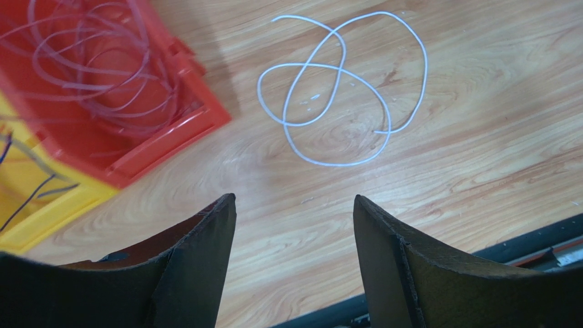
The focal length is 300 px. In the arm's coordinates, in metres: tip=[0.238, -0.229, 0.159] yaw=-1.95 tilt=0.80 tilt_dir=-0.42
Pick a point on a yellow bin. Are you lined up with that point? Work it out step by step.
Yellow bin: pixel (49, 192)
Spot straight below the gripper: (289, 174)
Offset right in the image ≈ -0.239 m
Offset up in the image ≈ -0.020 m
Image right, in the arm's axes = (cos(yaw), sin(yaw)) = (cos(-1.95), sin(-1.95)) = (-0.370, -0.929)
Image up, in the arm's axes = (-sin(yaw), cos(yaw)) = (0.929, -0.370)
Move = offset right * image right + offset up * image up = -0.239 * (-0.370, -0.929) + (-0.020) * (0.929, -0.370) = (0.070, 0.229) m
Goal = tip + move = (0.238, -0.229) + (0.070, 0.229) = (0.308, 0.000) m
Distance to move = sqrt(0.070^2 + 0.229^2) = 0.239 m
Lined up (within 0.02 m)? 0.239 >= 0.02, so no
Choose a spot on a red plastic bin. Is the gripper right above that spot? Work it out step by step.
Red plastic bin: pixel (74, 138)
Spot straight below the gripper: (289, 174)
Offset right in the image ≈ -0.169 m
Offset up in the image ≈ 0.034 m
Image right, in the arm's axes = (cos(yaw), sin(yaw)) = (cos(-1.95), sin(-1.95)) = (-0.370, -0.929)
Image up, in the arm's axes = (-sin(yaw), cos(yaw)) = (0.929, -0.370)
Move = offset right * image right + offset up * image up = -0.169 * (-0.370, -0.929) + 0.034 * (0.929, -0.370) = (0.094, 0.144) m
Goal = tip + move = (0.238, -0.229) + (0.094, 0.144) = (0.332, -0.085) m
Distance to move = sqrt(0.094^2 + 0.144^2) = 0.172 m
Lined up (within 0.02 m)? 0.172 >= 0.02, so no
